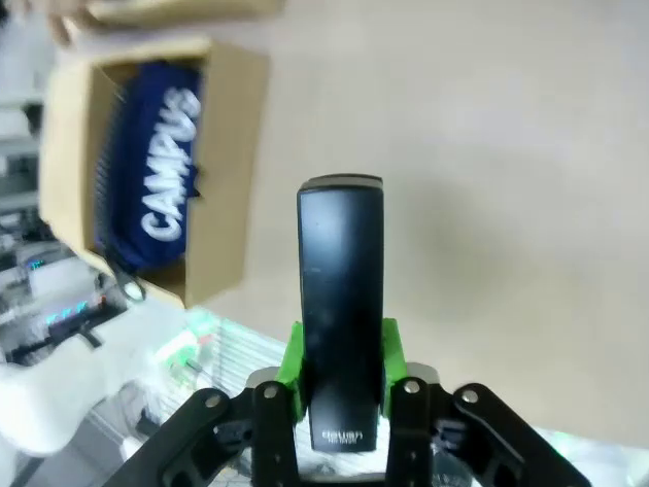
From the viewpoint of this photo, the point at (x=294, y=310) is 15 in away.
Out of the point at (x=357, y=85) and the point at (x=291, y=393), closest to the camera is the point at (x=291, y=393).
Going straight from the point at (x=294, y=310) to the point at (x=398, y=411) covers 11 in.
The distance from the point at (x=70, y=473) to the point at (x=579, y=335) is 135 in.
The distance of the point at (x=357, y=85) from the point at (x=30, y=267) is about 86 in.
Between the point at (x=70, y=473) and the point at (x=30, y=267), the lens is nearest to the point at (x=30, y=267).
